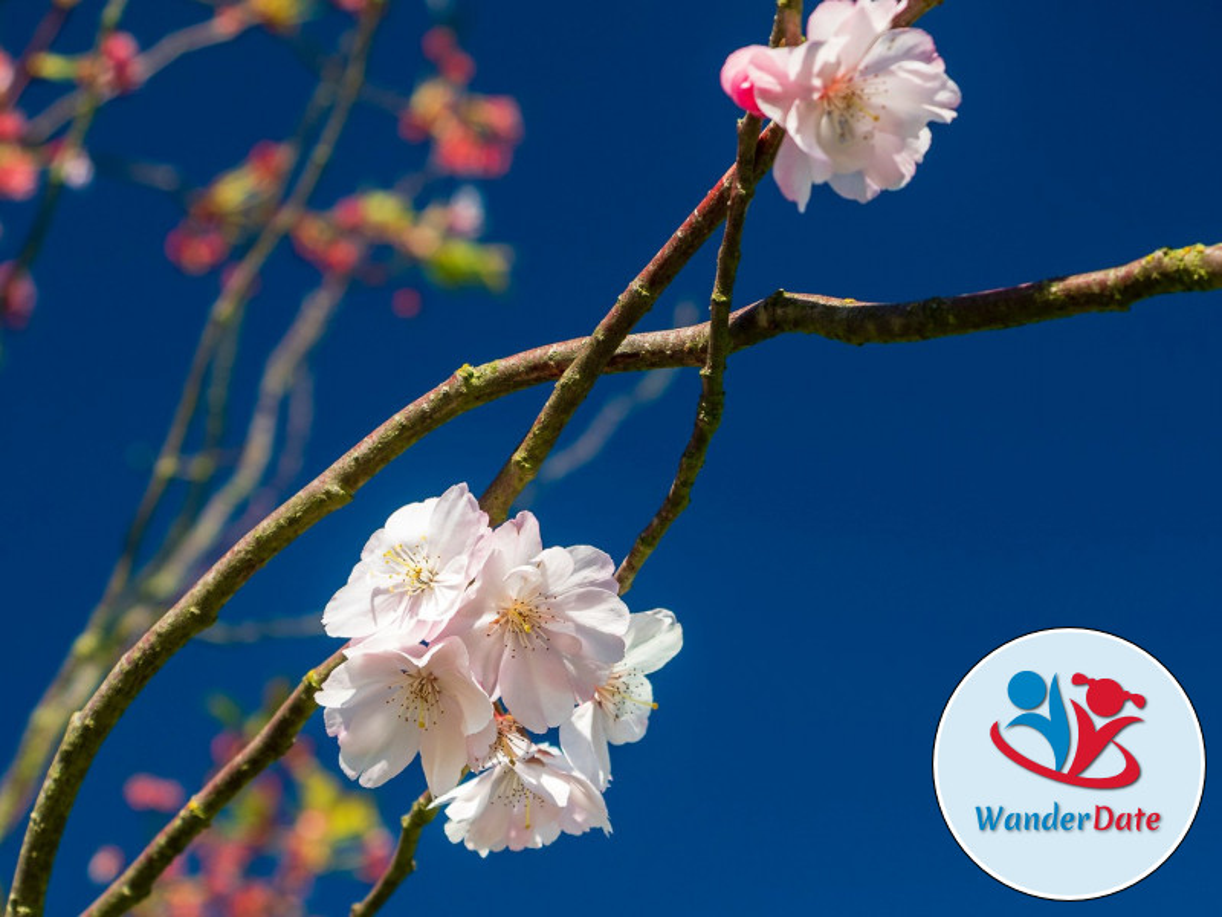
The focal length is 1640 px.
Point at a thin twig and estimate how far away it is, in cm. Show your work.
Position in the image: (717, 350)
Edges: (620, 593), (785, 11)
Span in pixels = √((785 − 620)² + (593 − 11)²) = 605 px
Real span ≈ 10.7 cm
Distance from the camera = focal length × real span ÷ span in pixels = 1640 × 10.7 ÷ 605 = 29.0 cm
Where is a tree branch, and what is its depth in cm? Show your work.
Position in the image: (614, 335)
Edges: (486, 509), (773, 124)
Span in pixels = √((773 − 486)² + (509 − 124)²) = 480 px
Real span ≈ 8.7 cm
Distance from the camera = focal length × real span ÷ span in pixels = 1640 × 8.7 ÷ 480 = 29.7 cm
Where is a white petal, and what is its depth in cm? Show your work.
Position in the image: (587, 745)
Edges: (578, 708), (601, 789)
Span in pixels = √((601 − 578)² + (789 − 708)²) = 84 px
Real span ≈ 1.5 cm
Distance from the camera = focal length × real span ÷ span in pixels = 1640 × 1.5 ÷ 84 = 29.3 cm
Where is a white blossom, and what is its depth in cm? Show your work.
Position in the image: (541, 624)
Edges: (530, 514), (550, 726)
Span in pixels = √((550 − 530)² + (726 − 514)²) = 213 px
Real span ≈ 3.7 cm
Distance from the camera = focal length × real span ÷ span in pixels = 1640 × 3.7 ÷ 213 = 28.5 cm
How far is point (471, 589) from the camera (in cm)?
28.0
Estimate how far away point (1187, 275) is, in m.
0.245
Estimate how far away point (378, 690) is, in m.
0.286
